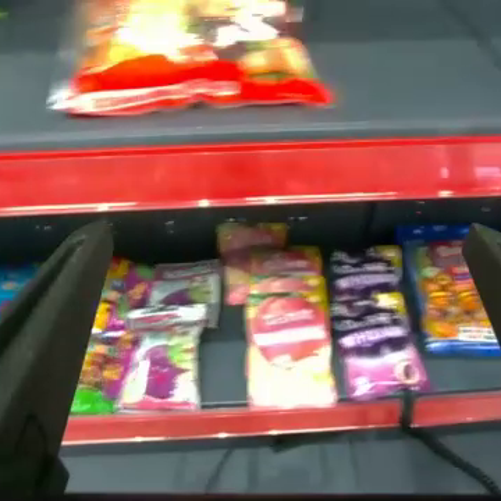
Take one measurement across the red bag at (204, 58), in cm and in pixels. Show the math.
Real span: about 15.6 cm
Endpoints: (78, 58), (309, 58)
Apparent span = 309 - 78 = 231 px
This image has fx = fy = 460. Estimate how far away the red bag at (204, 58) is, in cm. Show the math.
Depth = focal length * real span / apparent span = 460 * 15.6 / 231 = 31.1 cm
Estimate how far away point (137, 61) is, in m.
0.298
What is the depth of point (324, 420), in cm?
60.6
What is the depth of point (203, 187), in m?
0.296
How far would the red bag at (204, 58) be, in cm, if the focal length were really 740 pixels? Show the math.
Depth = focal length * real span / apparent span = 740 * 15.6 / 231 = 50.0 cm
